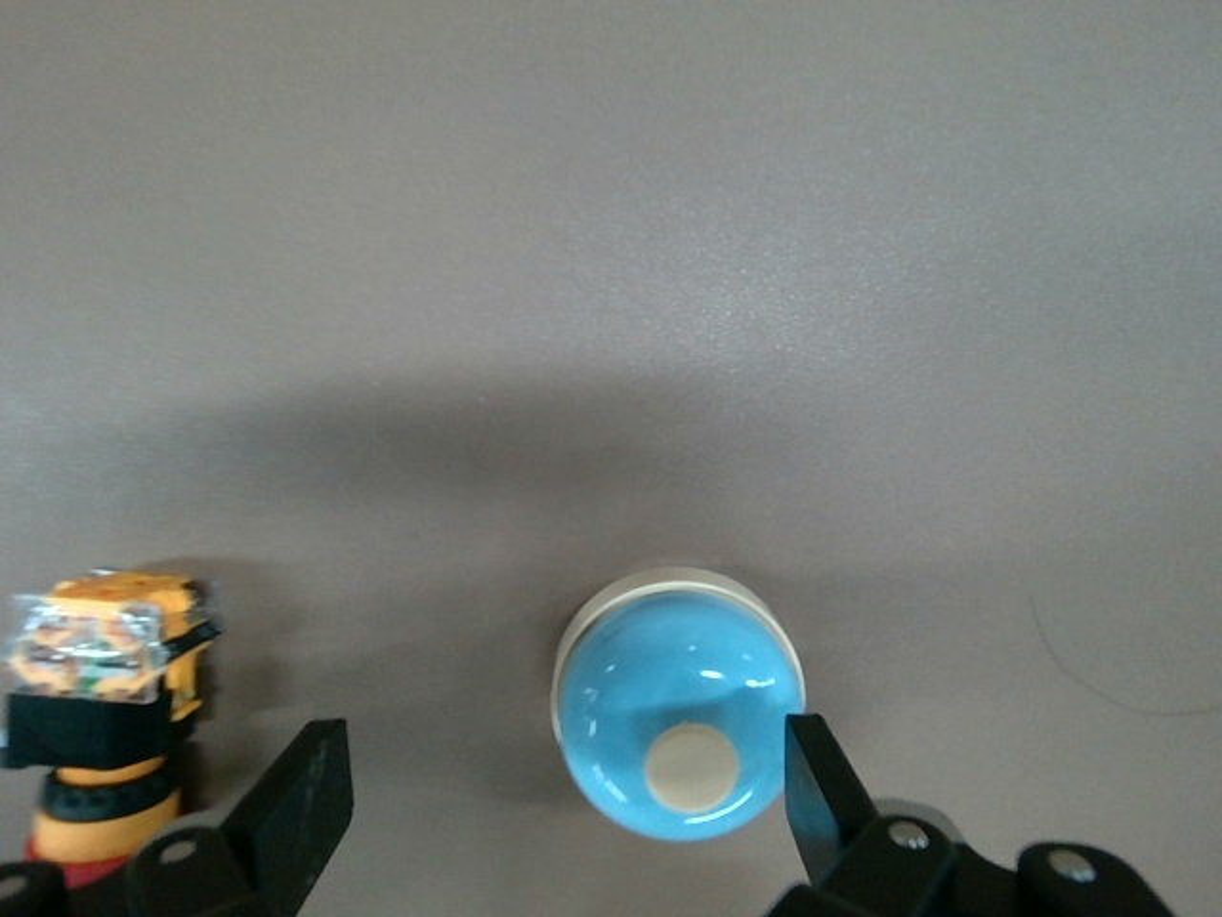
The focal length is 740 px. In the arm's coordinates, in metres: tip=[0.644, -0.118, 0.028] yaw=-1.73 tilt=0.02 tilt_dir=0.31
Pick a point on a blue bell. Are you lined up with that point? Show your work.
Blue bell: pixel (680, 728)
Where the gripper would land: (567, 723)
Error right in the image ≈ 0.025 m
Error up in the image ≈ 0.002 m
Image right, in the arm's axes = (cos(yaw), sin(yaw)) = (cos(-1.73), sin(-1.73)) = (-0.159, -0.987)
Image up, in the arm's axes = (-sin(yaw), cos(yaw)) = (0.987, -0.159)
Move = error right · image right + error up · image up = 0.025 · (-0.159, -0.987) + 0.002 · (0.987, -0.159) = (-0.002, -0.025) m
Goal = tip + move = (0.644, -0.118) + (-0.002, -0.025) = (0.642, -0.143) m
Length of the move = √((-0.002)² + (-0.025)²) = 0.025 m
Lined up (within 0.02 m)? 0.025 ≥ 0.02, so no
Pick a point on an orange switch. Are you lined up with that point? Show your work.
Orange switch: pixel (107, 700)
Where the gripper would land: (567, 723)
Error right in the image ≈ -0.106 m
Error up in the image ≈ 0.005 m
Image right, in the arm's axes = (cos(yaw), sin(yaw)) = (cos(-1.73), sin(-1.73)) = (-0.159, -0.987)
Image up, in the arm's axes = (-sin(yaw), cos(yaw)) = (0.987, -0.159)
Move = error right · image right + error up · image up = -0.106 · (-0.159, -0.987) + 0.005 · (0.987, -0.159) = (0.022, 0.104) m
Goal = tip + move = (0.644, -0.118) + (0.022, 0.104) = (0.666, -0.014) m
Length of the move = √(0.022² + 0.104²) = 0.106 m
Lined up (within 0.02 m)? 0.106 ≥ 0.02, so no
